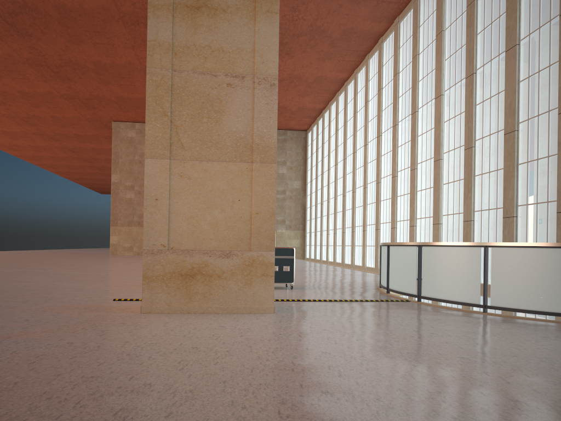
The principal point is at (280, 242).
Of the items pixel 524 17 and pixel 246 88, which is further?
pixel 524 17

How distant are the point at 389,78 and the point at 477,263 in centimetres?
2594

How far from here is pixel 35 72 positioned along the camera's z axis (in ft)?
148

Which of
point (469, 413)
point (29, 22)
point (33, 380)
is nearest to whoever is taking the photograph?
point (469, 413)

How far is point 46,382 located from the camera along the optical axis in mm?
5458

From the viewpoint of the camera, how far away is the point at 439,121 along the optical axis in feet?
87.1

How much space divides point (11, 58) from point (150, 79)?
1528 inches

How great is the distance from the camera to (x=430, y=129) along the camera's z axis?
27813 millimetres

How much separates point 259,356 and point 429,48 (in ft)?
87.0

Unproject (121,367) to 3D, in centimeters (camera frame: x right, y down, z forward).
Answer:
(-204, 160, 622)

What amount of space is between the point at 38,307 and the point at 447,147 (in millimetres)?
21423

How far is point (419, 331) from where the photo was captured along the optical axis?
9.23 m

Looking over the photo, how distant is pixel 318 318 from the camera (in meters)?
10.7

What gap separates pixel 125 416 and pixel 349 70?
43.1 meters

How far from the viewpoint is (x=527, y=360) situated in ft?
23.0

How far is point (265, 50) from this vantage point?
11.4 m

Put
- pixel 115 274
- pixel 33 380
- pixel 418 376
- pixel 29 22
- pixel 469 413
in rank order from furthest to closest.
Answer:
pixel 29 22, pixel 115 274, pixel 418 376, pixel 33 380, pixel 469 413

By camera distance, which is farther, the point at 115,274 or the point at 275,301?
the point at 115,274

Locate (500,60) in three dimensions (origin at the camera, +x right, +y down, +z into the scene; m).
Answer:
(9.57, -7.93, 21.10)

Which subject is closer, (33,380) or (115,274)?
(33,380)

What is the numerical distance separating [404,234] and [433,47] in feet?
37.0

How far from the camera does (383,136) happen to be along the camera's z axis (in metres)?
35.8

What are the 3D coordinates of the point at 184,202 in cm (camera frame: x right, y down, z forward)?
(-221, -92, 1117)
